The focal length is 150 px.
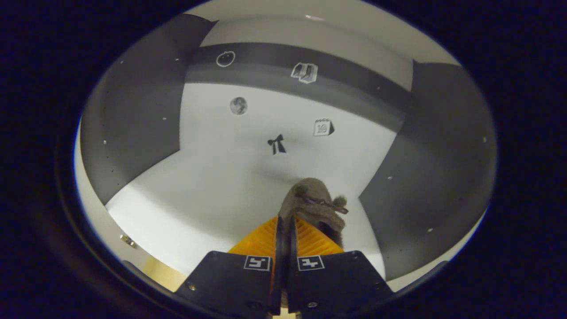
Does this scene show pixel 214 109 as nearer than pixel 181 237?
No

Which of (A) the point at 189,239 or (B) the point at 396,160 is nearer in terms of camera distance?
(A) the point at 189,239

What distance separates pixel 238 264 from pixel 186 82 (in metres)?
0.390

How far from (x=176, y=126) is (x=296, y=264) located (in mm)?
379

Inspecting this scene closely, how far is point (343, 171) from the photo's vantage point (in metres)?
0.294

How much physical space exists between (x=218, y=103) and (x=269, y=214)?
27.0 cm

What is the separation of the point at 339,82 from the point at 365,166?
21.0 cm

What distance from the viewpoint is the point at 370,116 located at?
0.231m

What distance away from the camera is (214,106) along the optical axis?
0.256m

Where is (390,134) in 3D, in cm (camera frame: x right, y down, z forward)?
(23.0, -7.1, 23.8)

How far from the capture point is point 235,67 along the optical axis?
0.213m

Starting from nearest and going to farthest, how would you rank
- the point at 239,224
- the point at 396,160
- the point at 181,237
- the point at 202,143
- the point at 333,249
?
1. the point at 333,249
2. the point at 181,237
3. the point at 239,224
4. the point at 396,160
5. the point at 202,143

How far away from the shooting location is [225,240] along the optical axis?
0.153 metres

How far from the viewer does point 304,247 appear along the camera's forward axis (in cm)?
8.9

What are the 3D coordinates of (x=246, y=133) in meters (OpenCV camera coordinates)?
(-0.080, -0.069, 0.278)

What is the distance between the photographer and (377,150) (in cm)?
26.1

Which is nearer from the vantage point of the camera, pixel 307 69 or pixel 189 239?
pixel 189 239

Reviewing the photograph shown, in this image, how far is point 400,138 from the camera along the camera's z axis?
8.61 inches

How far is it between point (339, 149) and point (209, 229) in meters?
0.282

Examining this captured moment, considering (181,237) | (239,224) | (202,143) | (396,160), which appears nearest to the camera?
(181,237)

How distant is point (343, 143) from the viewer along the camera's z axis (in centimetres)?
26.5

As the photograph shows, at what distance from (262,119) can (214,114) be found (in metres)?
0.112

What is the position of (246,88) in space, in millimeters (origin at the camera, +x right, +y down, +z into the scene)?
(-77, -167, 235)
